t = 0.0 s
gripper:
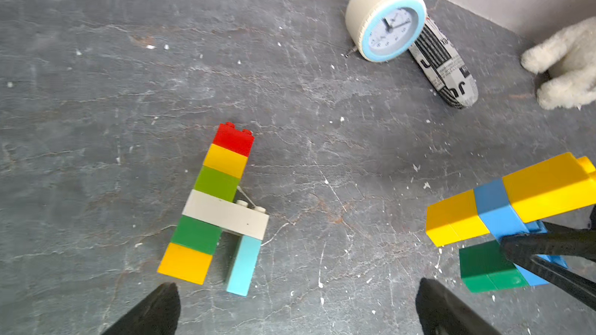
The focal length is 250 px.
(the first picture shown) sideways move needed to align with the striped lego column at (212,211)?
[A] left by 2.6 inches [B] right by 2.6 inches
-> A
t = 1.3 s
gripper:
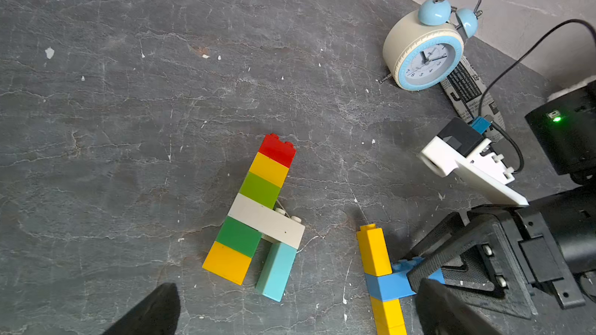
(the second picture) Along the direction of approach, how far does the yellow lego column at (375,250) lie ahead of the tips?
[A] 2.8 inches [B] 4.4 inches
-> B
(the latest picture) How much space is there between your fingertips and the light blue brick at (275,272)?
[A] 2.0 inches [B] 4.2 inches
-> B
